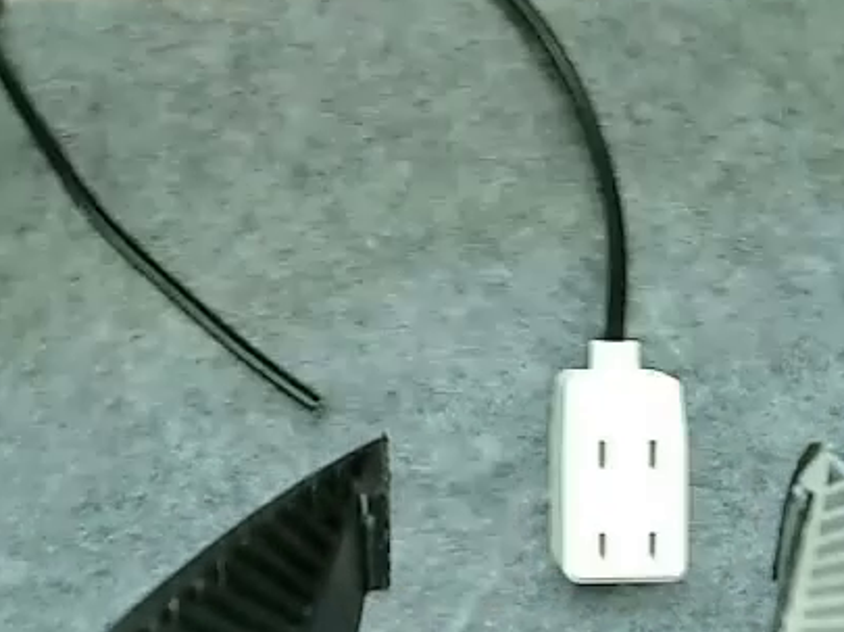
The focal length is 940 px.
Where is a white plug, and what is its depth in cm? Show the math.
Pixel: (619, 414)
Edges: (619, 343), (619, 582)
Size in the image = 582 - 343 = 239 px
Physical size ~ 5.6 cm
Depth = focal length * physical size / size in the image = 940 * 5.6 / 239 = 22.0 cm
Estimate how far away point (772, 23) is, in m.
0.224
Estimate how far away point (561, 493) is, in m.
0.220
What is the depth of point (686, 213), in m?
0.230
